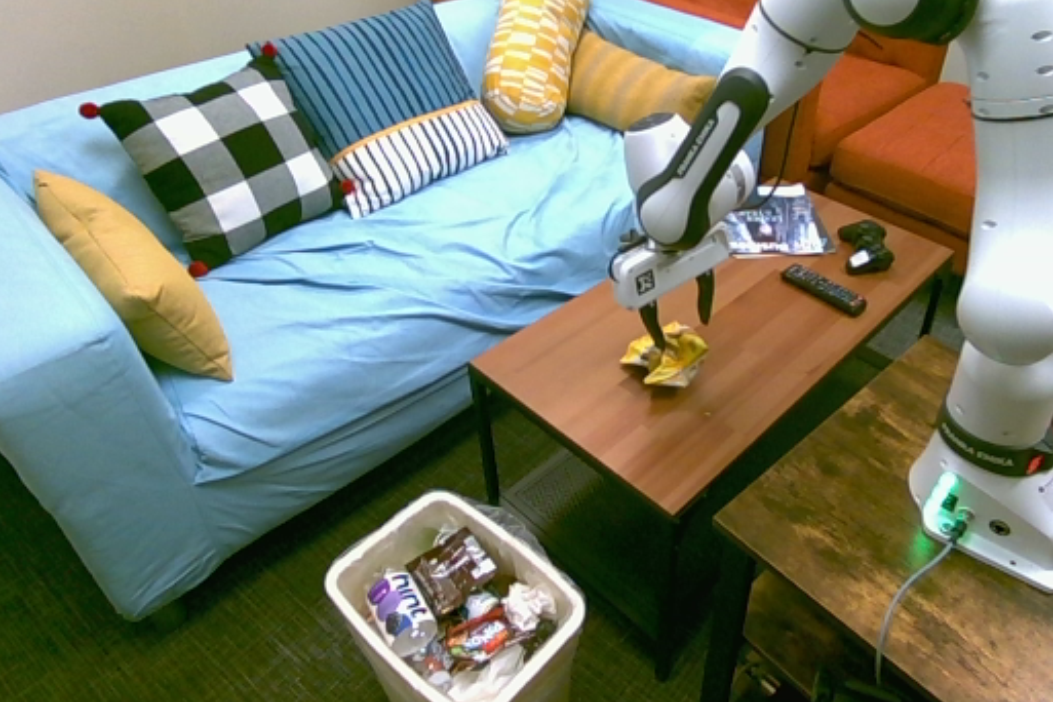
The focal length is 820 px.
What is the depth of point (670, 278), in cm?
117.3
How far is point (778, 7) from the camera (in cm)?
83.0
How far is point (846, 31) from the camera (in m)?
0.831
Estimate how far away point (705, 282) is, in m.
1.229
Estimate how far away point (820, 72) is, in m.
0.873
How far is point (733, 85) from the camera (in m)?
0.872
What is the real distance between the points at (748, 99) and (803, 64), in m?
0.067
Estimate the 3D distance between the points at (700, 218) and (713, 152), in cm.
8.8
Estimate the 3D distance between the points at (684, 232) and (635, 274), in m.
0.173
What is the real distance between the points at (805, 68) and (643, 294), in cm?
41.7
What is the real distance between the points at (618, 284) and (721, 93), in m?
0.351
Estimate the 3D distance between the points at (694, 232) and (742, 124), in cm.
15.4
